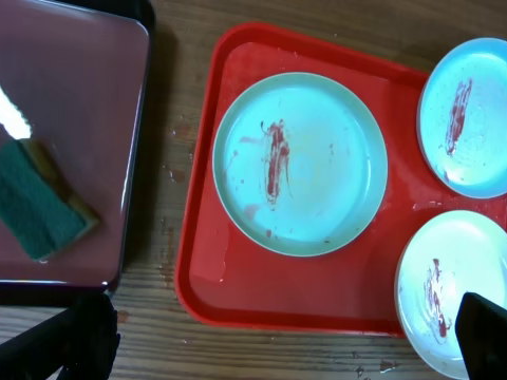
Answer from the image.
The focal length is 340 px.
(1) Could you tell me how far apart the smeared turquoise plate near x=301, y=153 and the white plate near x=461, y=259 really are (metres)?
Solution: Around 0.238 m
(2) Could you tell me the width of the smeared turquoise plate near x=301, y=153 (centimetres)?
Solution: Around 18.4 cm
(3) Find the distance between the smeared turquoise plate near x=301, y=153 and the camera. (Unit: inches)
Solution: Around 14.3 in
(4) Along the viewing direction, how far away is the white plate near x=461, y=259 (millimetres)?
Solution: Around 416 mm
